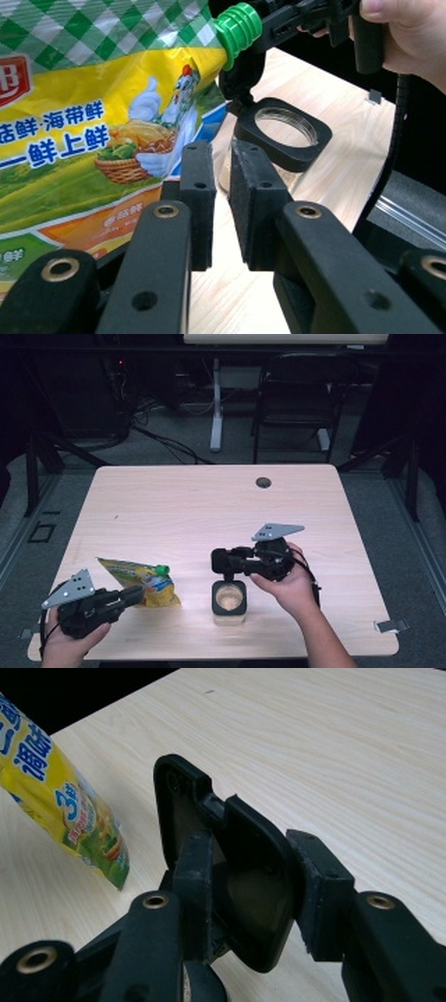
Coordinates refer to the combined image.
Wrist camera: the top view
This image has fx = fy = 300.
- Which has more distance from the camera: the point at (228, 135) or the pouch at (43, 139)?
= point at (228, 135)
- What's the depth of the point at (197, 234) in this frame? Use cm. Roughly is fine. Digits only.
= 8
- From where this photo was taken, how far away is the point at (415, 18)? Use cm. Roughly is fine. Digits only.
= 26
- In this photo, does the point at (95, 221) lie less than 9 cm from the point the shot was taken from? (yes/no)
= no
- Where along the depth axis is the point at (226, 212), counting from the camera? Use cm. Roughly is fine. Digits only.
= 29
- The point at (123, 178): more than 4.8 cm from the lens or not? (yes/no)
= yes
